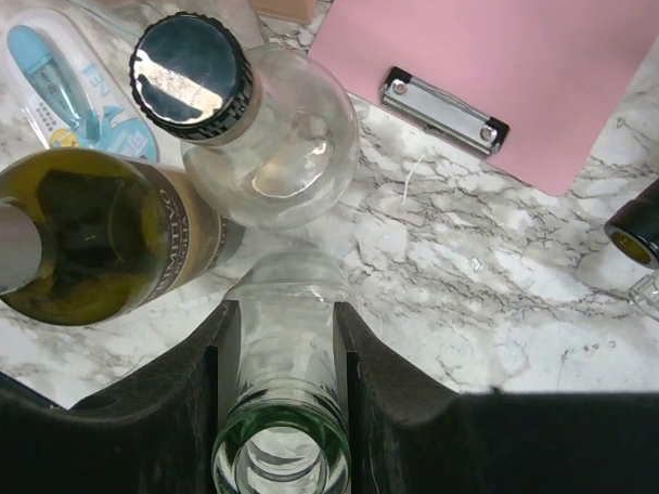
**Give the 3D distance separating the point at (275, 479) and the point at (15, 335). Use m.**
roughly 0.377 m

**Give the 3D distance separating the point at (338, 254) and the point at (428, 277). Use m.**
roughly 0.072 m

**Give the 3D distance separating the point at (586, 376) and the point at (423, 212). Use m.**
roughly 0.180 m

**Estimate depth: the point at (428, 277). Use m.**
Its depth is about 0.366 m.

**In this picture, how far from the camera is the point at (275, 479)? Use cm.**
The depth is 10.2 cm.

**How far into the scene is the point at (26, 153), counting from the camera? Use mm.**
Looks like 366 mm.

